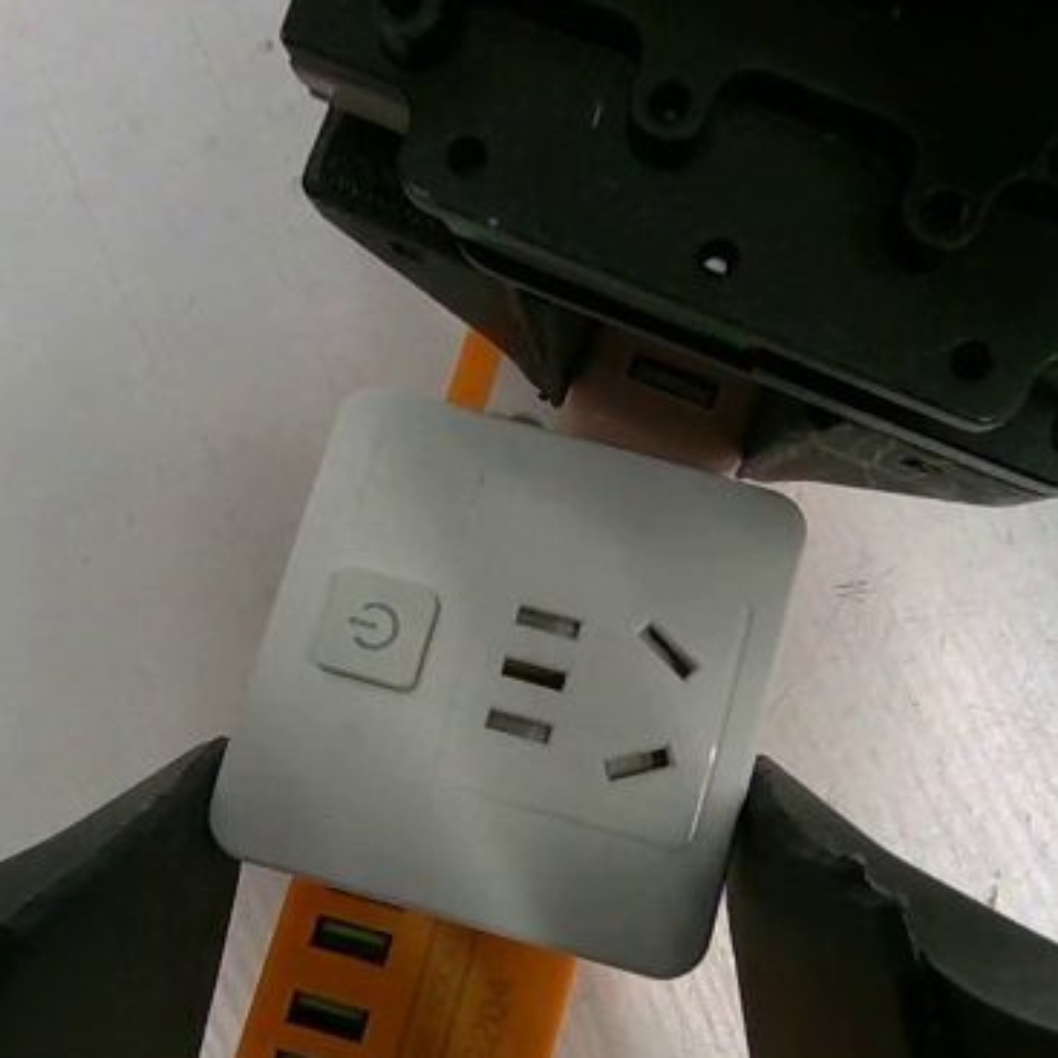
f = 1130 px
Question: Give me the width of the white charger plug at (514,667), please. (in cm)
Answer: 5.7 centimeters wide.

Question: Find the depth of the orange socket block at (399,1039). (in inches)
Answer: Depth: 6.2 inches.

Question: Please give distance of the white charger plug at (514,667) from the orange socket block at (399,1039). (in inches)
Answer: roughly 2.4 inches

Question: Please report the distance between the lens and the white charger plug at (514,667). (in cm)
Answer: 13.0 centimeters, roughly.

